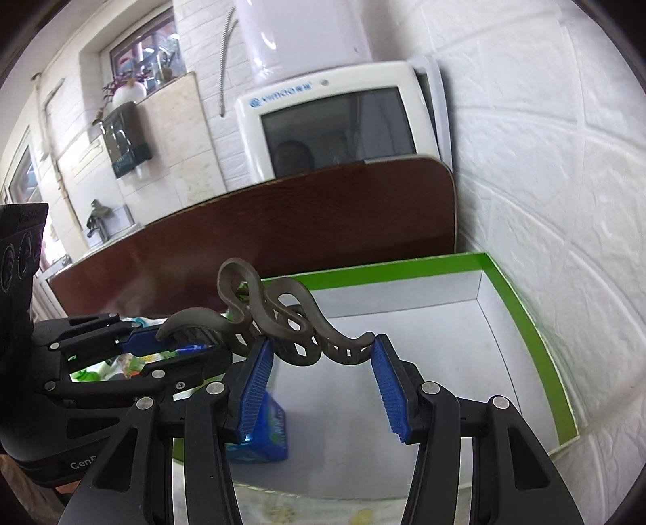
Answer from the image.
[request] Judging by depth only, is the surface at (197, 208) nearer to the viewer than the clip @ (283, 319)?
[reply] No.
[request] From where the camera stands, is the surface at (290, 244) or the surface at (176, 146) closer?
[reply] The surface at (290, 244).
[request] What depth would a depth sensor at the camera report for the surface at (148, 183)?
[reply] Roughly 27.0 inches.
